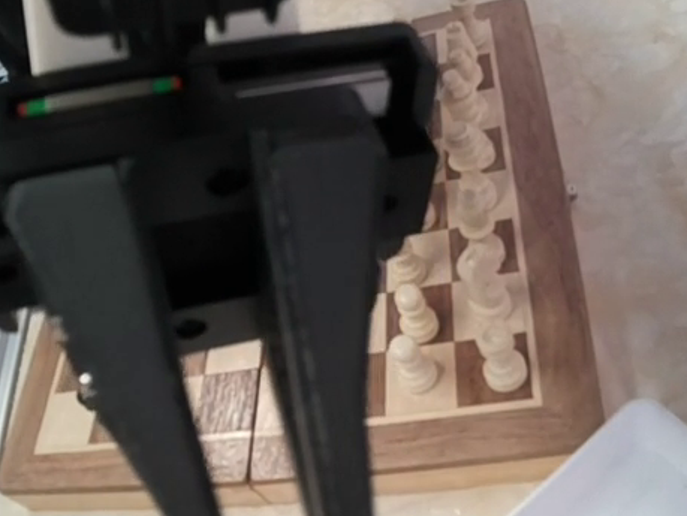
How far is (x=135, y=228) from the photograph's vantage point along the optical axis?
11.4 cm

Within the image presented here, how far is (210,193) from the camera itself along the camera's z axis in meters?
0.132

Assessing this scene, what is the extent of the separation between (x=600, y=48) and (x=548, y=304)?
0.643 ft

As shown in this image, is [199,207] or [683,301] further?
[683,301]

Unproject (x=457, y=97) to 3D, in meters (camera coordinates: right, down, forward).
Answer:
(0.060, -0.084, 0.395)

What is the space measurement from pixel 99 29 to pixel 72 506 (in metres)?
0.308

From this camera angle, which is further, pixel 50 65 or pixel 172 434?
pixel 50 65

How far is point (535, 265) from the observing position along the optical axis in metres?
0.326

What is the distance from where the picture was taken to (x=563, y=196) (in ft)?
1.127

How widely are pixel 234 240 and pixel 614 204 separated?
0.260m

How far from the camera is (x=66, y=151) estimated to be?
0.119 metres

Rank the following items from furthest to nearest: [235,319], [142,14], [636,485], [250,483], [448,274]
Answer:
[448,274]
[250,483]
[636,485]
[235,319]
[142,14]

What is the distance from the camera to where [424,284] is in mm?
339

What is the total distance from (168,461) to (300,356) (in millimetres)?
25

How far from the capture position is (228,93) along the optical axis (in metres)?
0.134

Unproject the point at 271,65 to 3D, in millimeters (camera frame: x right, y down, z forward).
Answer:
(-13, -36, 141)

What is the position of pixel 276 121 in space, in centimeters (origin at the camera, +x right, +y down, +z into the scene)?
(-1.1, -2.3, 12.8)

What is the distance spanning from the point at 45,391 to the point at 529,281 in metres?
0.248

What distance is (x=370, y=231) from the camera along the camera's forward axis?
0.400 ft

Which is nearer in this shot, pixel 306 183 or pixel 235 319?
pixel 306 183

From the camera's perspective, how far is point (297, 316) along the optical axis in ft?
0.380

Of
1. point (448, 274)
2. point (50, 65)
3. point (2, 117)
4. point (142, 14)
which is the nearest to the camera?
point (142, 14)

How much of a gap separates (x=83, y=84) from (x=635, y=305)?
0.875 ft
